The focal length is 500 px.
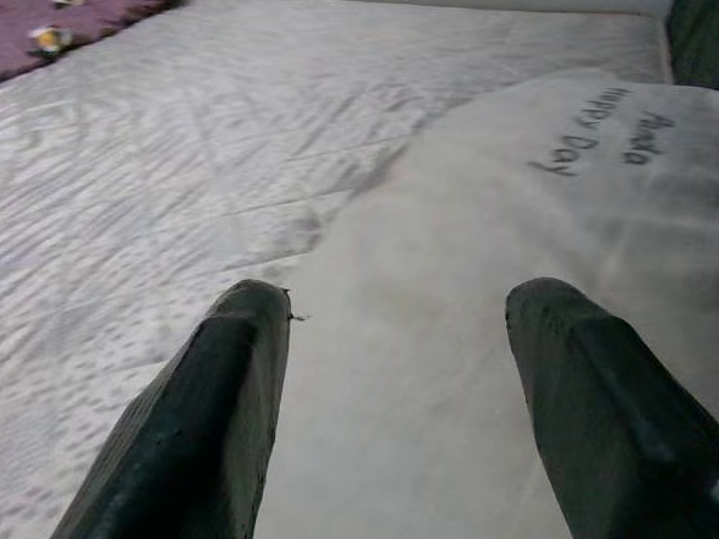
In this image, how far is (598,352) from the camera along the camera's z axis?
0.070 meters

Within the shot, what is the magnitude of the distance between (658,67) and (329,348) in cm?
88.6

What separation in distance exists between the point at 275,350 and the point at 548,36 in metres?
1.103

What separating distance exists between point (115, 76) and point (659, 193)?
101.8cm

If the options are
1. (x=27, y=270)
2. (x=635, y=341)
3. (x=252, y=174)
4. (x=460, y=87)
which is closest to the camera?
(x=635, y=341)

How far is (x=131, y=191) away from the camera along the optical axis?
0.667 meters

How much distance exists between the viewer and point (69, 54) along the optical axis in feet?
3.678

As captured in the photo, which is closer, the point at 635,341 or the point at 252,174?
the point at 635,341

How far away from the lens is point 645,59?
2.889 feet

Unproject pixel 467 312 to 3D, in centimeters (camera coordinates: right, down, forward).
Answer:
(5.4, 2.1, 24.7)

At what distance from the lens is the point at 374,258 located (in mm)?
303

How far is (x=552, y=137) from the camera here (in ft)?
1.172

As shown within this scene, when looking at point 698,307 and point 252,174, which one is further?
point 252,174

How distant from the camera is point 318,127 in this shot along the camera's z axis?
2.540 ft

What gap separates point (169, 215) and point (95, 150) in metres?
0.246

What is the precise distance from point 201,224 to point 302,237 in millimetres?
129

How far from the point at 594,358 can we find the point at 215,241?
546mm

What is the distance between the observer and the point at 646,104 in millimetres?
394

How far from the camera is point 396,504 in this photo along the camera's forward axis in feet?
0.639

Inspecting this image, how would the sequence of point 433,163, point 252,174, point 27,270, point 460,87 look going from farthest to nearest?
point 460,87 → point 252,174 → point 27,270 → point 433,163

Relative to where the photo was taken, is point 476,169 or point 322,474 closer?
point 322,474

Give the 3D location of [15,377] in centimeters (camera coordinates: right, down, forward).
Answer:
(-30.4, 9.5, 44.7)

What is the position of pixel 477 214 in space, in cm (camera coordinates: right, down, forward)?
(7.2, -3.3, 30.1)
